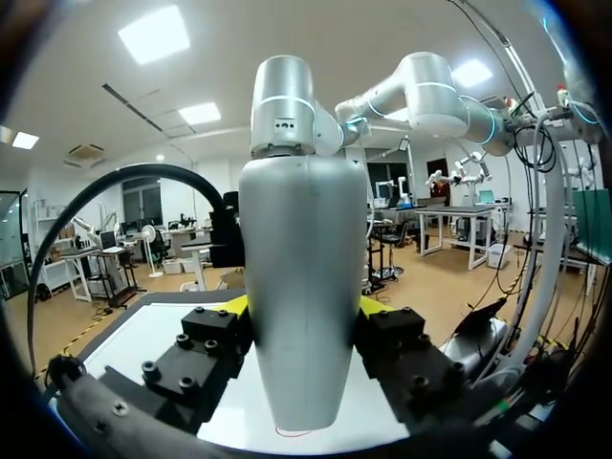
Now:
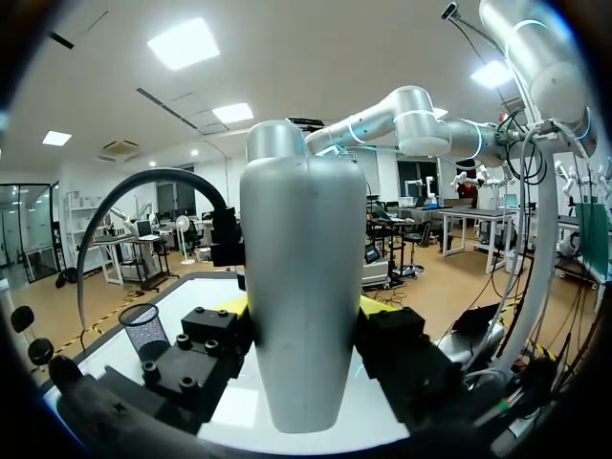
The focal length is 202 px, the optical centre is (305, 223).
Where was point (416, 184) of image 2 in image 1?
[387, 185]
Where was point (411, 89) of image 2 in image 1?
[428, 56]
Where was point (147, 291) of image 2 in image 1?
[115, 308]
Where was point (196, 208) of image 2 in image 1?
[163, 217]
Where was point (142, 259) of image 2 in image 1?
[107, 274]
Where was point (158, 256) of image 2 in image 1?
[124, 270]
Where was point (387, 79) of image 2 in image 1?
[362, 78]
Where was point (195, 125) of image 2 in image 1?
[161, 127]
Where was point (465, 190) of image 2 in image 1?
[439, 189]
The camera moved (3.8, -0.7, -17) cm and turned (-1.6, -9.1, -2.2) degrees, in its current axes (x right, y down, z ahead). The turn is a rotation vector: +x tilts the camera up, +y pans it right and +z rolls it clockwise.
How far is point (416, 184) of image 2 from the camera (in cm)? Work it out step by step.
In image 1: (387, 185)
Lens distortion: too large to triangulate
Depth by eye ≈ 464.8 cm
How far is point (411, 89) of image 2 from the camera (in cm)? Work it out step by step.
In image 1: (428, 56)
Lens distortion: too large to triangulate
Depth by eye ≈ 36.7 cm
